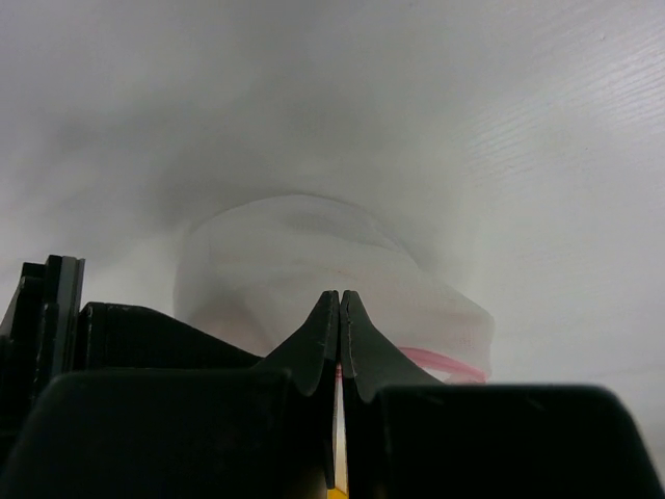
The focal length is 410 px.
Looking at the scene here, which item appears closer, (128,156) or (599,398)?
(599,398)

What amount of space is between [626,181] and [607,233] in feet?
0.114

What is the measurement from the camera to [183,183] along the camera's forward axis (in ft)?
0.791

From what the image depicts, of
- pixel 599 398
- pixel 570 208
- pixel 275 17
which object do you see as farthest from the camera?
pixel 570 208

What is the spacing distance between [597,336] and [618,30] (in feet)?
0.679

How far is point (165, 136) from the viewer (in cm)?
22.0

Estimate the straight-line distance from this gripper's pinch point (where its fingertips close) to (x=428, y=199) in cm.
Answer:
10.2

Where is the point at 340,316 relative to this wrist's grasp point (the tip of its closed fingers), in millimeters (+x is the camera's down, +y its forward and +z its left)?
(0, -32, 0)

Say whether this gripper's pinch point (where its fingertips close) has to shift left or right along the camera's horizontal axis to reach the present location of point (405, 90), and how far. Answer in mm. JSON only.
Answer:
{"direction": "right", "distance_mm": 30}

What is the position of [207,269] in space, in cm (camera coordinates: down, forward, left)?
(1.3, 27.4, 8.8)

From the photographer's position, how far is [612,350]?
29.2cm

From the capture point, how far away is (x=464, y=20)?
162 millimetres

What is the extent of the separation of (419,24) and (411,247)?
0.126 metres

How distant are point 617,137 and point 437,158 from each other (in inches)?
3.21

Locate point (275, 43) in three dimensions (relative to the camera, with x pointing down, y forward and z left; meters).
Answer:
(-0.092, 0.179, 0.027)

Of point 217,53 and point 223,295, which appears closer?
point 217,53

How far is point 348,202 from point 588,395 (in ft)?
0.672

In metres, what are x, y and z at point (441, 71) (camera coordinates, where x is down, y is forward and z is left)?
(-0.078, 0.177, -0.045)

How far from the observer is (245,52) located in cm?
18.3

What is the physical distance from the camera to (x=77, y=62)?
0.647 feet

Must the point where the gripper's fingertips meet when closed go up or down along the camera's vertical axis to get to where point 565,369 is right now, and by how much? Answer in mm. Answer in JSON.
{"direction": "down", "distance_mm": 74}

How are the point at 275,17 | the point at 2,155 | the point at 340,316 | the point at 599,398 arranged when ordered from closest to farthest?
the point at 599,398 < the point at 340,316 < the point at 275,17 < the point at 2,155

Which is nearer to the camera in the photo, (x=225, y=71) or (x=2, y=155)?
(x=225, y=71)

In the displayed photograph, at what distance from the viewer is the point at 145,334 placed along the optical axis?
13.2 cm

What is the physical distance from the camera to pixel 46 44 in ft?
0.633

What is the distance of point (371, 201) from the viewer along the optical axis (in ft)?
0.757

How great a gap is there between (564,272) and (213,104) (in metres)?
0.224
